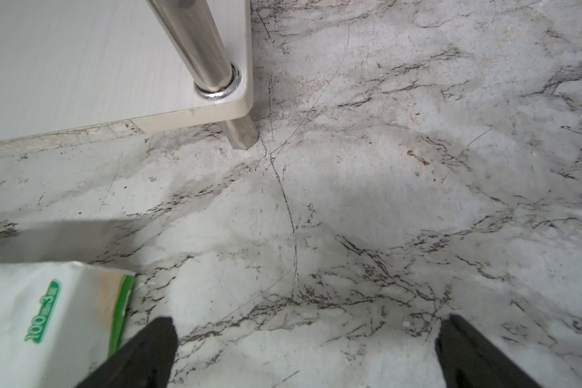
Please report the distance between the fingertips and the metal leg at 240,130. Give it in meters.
around 0.159 m
